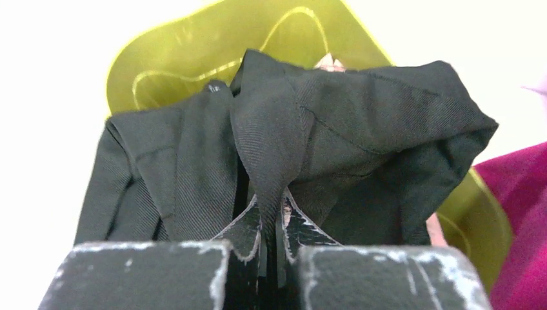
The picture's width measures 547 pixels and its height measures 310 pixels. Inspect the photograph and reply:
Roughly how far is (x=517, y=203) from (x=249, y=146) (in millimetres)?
222

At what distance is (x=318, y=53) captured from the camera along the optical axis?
388 mm

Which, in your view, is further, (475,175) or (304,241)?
(475,175)

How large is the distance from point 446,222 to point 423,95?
186 mm

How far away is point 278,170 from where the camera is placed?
0.12 meters

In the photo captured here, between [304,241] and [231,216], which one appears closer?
[304,241]

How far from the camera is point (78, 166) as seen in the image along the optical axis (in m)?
0.33

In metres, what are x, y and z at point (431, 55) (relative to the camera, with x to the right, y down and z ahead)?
(0.248, -0.162, 0.446)

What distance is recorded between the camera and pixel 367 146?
155 mm

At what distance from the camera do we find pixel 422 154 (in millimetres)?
182

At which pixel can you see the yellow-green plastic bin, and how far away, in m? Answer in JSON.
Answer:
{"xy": [194, 45], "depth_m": 0.338}

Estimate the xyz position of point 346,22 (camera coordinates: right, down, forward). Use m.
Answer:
(0.077, -0.151, 0.315)

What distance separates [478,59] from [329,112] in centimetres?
41.4

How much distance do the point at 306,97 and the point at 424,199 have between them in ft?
0.35

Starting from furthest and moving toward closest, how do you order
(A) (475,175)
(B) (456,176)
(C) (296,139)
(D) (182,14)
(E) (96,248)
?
(D) (182,14), (A) (475,175), (B) (456,176), (C) (296,139), (E) (96,248)

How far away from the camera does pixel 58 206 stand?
1.042 feet

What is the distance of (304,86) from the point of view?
5.76 inches

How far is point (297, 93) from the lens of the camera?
5.68 inches
